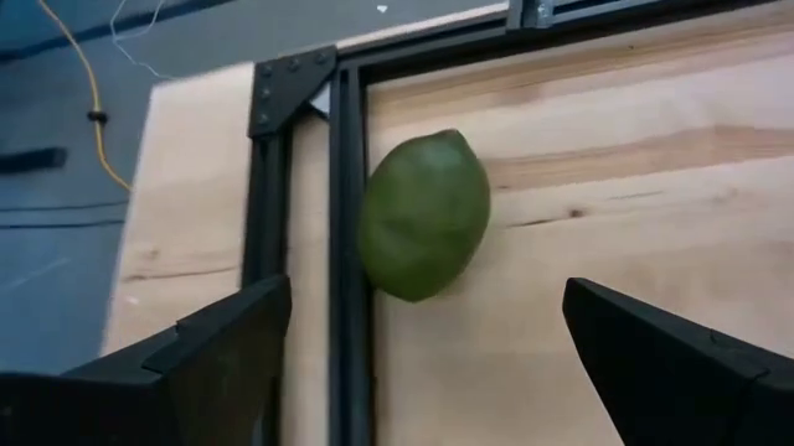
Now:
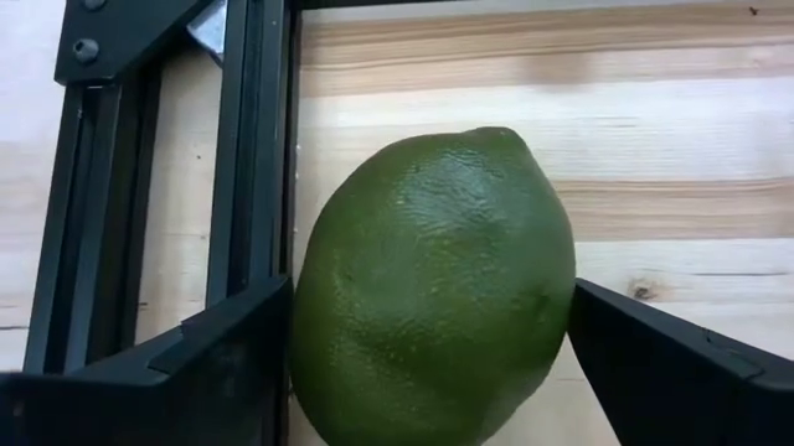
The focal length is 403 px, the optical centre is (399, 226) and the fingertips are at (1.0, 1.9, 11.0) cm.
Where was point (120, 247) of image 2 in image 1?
[279, 219]
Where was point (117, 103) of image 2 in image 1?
[276, 144]
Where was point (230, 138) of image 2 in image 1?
[335, 158]
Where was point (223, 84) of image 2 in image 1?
[330, 129]
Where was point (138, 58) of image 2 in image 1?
[285, 121]
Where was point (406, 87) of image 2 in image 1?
[430, 117]
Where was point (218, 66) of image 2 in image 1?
[327, 120]
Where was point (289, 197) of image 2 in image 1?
[367, 184]
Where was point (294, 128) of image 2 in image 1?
[367, 148]
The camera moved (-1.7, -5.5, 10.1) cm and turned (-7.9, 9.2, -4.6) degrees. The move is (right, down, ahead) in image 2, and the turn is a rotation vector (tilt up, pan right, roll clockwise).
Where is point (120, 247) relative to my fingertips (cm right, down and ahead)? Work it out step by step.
Same point in image 1: (279, 219)
Lens distortion: small
With the camera's turn undone = (279, 219) rotated by (7.9, -9.2, 4.6) degrees = (205, 147)
Shift in y = 147 - 247 = -100 px
Pixels from centre = 147 - 226 = -79 px
Depth = (focal length * move down - pixels from centre * move ahead) / shift = (403 * (-5.5) - (-79) * 10.1) / (-100) = (-2216.5 - (-797.9)) / (-100) = -1418.6 / (-100) = 14.2 cm
Right of the camera = (x - centre x) * depth / focal length = (120 - 399) * 14.2 / 403 = -9.8 cm
Down from the camera = (y - centre y) * depth / focal length = (247 - 226) * 14.2 / 403 = 0.7 cm
From the fingertips = (right, down, depth) - fingertips = (-9.8, 0.7, 14.2) - (1.0, 1.9, 11.0) = (-10.8, -1.2, 3.2) cm
Between the fingers? no
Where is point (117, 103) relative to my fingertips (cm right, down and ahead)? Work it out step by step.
Same point in image 1: (276, 144)
Lens distortion: small
With the camera's turn undone = (276, 144) rotated by (7.9, -9.2, 4.6) degrees = (204, 63)
Shift in x = 204 - 117 = 87 px
Pixels from centre = 204 - 399 = -195 px
Depth = (focal length * move right - pixels from centre * move ahead) / shift = (403 * (-1.7) - (-195) * 10.1) / 87 = (-685.1 - (-1969.5)) / 87 = 1284.4 / 87 = 14.8 cm
Right of the camera ≈ -10.5 cm
Down from the camera ≈ -4.6 cm
From the fingertips = (right, down, depth) - fingertips = (-10.5, -4.6, 14.8) - (1.0, 1.9, 11.0) = (-11.5, -6.5, 3.8) cm
Between the fingers? no
